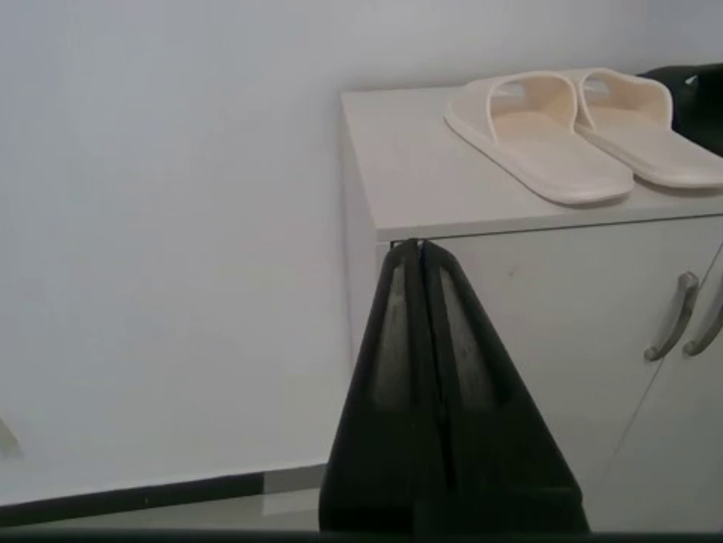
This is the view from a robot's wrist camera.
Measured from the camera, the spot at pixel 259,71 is 43.9cm away.
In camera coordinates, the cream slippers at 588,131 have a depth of 31.9cm.
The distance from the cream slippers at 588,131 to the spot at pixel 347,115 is 17.7cm.
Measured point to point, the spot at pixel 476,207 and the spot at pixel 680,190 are 13.0cm apart.
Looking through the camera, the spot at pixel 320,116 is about 46.6cm away.
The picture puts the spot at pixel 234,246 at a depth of 53.2cm.
